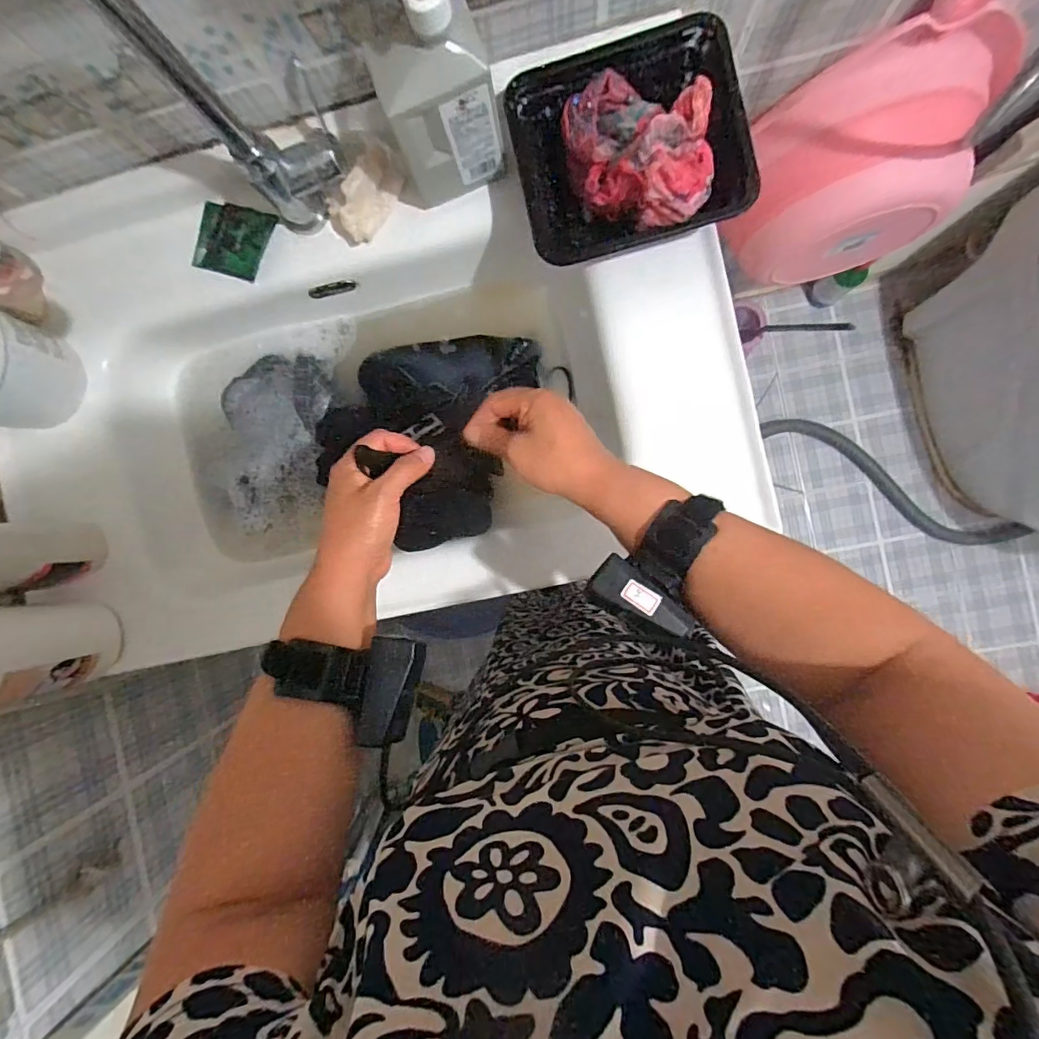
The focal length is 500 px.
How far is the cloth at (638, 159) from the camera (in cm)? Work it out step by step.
Endpoints: (611, 69), (611, 221)
Physical size ≈ 12.8 cm
Size in the image = 221 − 69 = 152 px
Depth = focal length × physical size / size in the image = 500 × 12.8 / 152 = 42.1 cm
